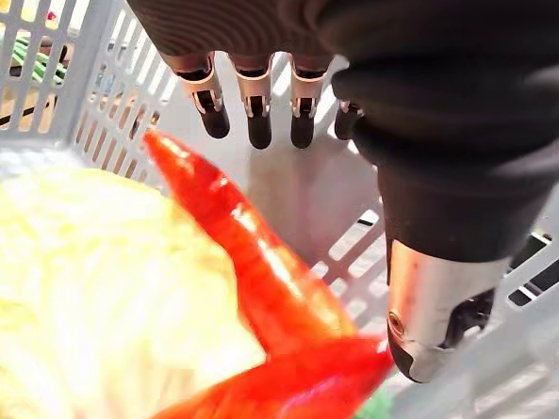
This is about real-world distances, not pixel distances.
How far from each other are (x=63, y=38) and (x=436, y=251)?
31.4cm

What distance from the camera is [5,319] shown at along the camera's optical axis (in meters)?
0.10

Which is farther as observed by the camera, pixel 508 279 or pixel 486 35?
pixel 508 279

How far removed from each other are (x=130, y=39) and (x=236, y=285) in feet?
0.74

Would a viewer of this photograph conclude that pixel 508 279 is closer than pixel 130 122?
Yes

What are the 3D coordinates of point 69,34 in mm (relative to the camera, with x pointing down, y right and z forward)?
(-145, -173, 242)

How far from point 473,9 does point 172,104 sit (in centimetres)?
23.5

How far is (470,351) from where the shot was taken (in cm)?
14.2

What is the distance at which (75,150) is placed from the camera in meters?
0.29

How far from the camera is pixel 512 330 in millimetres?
132

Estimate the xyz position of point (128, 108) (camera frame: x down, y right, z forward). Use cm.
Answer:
(-8.8, -13.1, 25.5)

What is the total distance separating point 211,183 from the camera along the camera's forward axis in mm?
170

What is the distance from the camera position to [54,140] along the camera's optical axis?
28.6cm

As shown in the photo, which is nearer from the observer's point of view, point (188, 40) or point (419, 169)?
point (419, 169)

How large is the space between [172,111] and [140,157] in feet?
0.16

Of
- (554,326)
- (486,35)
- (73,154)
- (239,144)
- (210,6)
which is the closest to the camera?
(486,35)

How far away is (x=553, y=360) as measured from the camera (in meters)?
0.12

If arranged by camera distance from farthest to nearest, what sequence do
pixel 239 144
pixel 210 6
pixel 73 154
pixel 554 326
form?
pixel 73 154
pixel 239 144
pixel 554 326
pixel 210 6

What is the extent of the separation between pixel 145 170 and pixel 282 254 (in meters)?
0.16

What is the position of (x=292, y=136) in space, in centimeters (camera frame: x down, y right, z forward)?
(-4.5, 0.8, 17.6)

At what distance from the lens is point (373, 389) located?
113mm

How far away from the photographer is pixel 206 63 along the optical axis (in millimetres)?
123

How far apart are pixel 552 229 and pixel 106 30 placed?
0.33 meters
